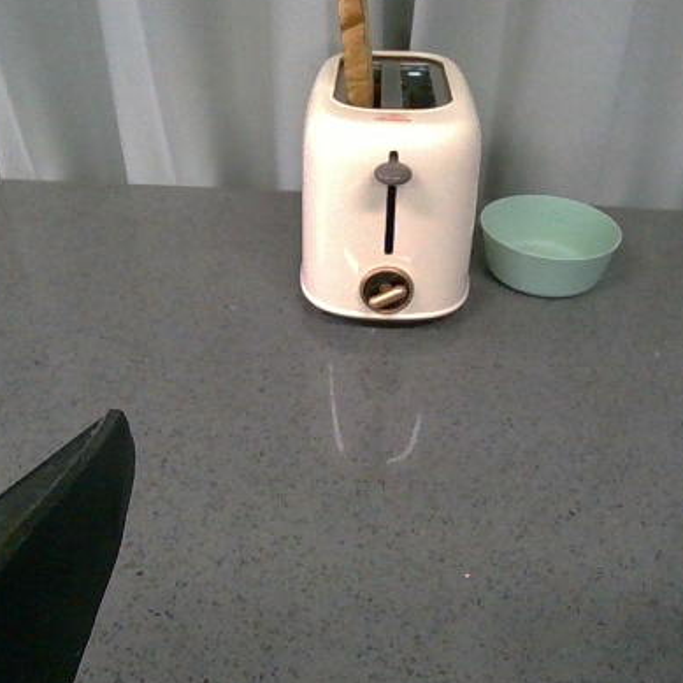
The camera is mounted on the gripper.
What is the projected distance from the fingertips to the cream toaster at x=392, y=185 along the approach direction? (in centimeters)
36.7 cm ahead.
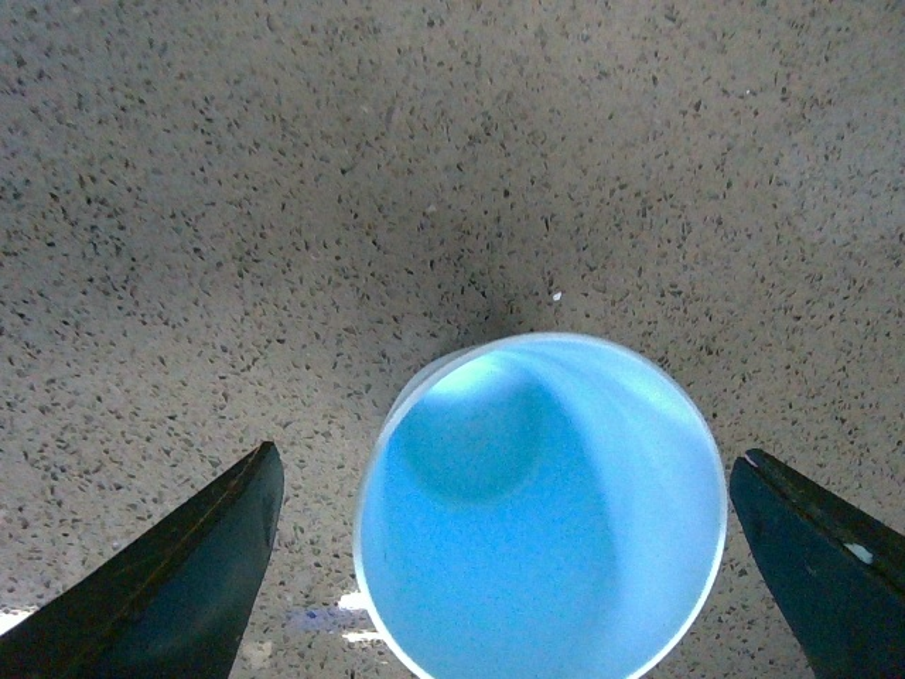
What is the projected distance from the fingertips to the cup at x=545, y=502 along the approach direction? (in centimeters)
5.0 cm ahead.
